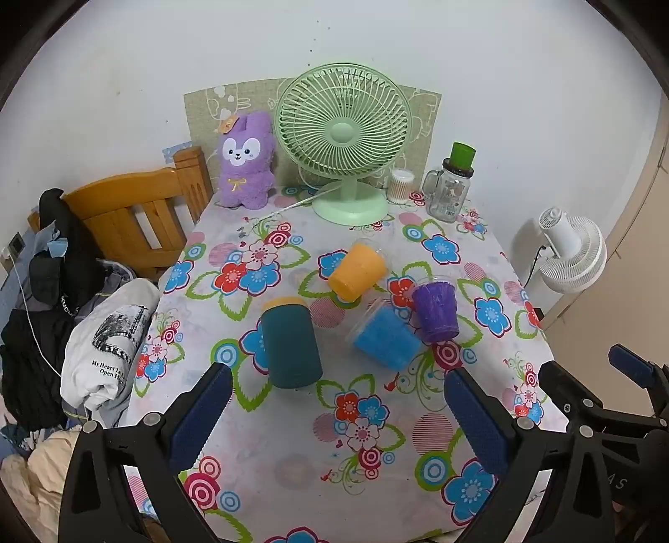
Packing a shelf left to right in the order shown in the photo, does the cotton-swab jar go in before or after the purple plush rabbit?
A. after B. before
A. after
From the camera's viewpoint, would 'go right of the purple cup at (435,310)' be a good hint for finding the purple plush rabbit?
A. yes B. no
B. no
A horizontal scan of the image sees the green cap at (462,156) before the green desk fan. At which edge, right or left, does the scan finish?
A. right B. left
B. left
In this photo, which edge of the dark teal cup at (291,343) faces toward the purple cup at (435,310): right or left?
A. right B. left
A. right
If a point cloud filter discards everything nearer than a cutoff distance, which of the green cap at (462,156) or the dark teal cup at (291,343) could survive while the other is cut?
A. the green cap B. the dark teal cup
A. the green cap
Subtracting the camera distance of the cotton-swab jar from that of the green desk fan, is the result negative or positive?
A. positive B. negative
B. negative
